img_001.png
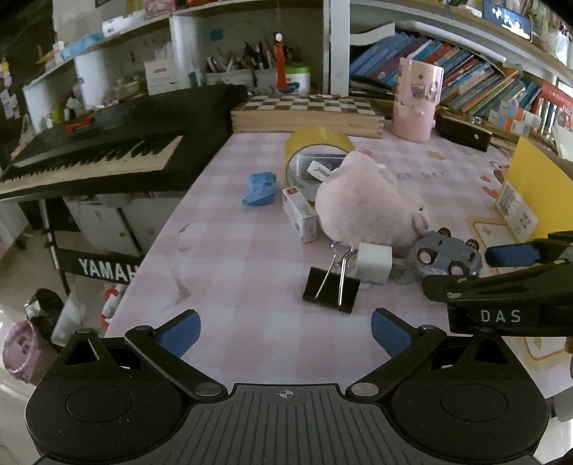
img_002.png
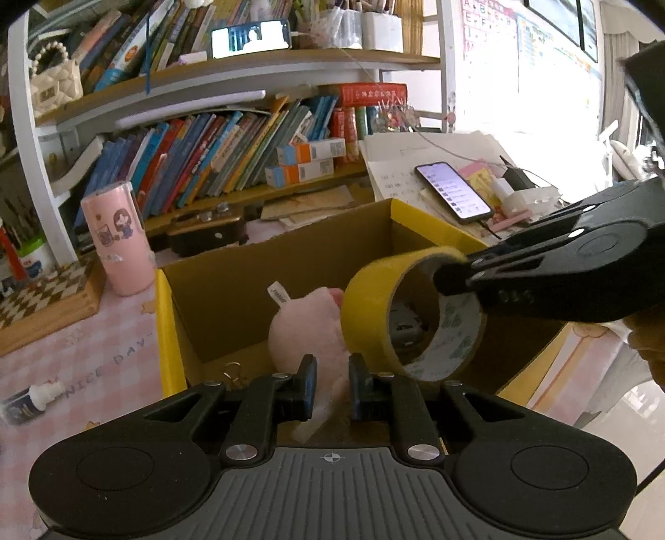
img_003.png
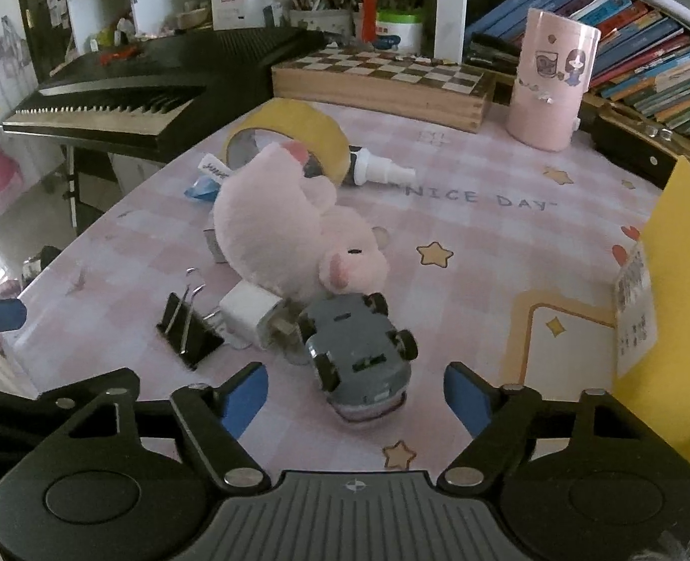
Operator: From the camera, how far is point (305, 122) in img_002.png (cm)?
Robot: 62.2
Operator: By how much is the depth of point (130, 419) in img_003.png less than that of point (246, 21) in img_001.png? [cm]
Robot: 54.7
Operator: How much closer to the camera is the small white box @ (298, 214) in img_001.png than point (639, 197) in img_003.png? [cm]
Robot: 7.2
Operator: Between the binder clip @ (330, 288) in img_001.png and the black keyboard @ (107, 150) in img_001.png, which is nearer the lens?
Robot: binder clip
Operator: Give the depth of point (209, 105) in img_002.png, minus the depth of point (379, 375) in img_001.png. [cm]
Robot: 42.3
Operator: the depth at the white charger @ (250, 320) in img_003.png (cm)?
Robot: 19.1
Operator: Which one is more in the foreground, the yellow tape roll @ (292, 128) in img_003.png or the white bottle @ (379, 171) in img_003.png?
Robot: yellow tape roll
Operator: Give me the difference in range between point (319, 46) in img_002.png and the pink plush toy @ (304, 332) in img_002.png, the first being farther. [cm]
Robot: 25.3
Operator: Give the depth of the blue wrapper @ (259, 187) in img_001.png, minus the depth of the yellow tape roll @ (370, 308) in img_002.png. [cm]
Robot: 13.1
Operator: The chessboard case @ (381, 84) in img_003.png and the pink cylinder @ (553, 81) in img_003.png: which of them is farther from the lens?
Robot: chessboard case
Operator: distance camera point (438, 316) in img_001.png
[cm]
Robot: 19.2
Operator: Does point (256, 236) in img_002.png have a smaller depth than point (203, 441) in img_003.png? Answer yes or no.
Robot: No.
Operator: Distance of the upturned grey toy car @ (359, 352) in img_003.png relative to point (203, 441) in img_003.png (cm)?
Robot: 9.2
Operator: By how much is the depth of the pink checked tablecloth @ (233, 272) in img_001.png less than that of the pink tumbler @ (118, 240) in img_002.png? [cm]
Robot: 12.2
